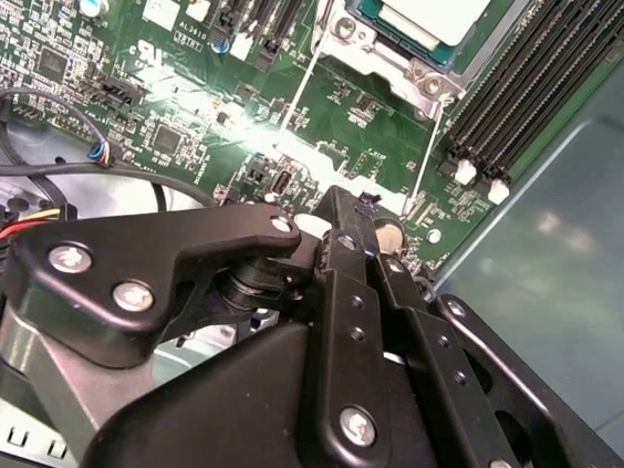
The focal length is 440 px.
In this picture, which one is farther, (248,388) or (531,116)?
(531,116)

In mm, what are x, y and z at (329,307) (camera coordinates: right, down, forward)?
(3, 15, 87)

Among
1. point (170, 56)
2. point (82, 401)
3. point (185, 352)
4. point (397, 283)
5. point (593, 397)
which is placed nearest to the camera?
point (82, 401)

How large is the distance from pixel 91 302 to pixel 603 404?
0.15 meters

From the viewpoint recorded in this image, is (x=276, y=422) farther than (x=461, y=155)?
No

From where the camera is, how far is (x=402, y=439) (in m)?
0.07

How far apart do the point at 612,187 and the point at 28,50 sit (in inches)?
10.04

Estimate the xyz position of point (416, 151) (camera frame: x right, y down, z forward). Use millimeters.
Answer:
(52, -41, 217)

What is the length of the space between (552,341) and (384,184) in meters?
0.10

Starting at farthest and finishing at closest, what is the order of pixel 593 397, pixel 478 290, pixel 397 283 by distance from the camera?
pixel 478 290, pixel 593 397, pixel 397 283

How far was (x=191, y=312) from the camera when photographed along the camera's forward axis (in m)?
0.10

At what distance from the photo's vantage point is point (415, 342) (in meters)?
0.09

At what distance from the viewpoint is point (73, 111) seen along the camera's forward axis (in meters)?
0.20

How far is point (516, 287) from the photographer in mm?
195

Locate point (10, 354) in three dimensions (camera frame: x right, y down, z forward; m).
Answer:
(-0.049, 0.019, 0.069)

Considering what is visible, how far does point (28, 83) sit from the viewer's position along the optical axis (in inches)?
7.98

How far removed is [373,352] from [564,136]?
181 mm

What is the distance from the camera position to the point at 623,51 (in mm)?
192

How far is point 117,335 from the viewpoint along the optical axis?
2.51 inches

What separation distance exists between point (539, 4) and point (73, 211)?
22.6 centimetres

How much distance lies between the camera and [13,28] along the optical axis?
19.1 cm

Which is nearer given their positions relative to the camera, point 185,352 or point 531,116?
point 185,352
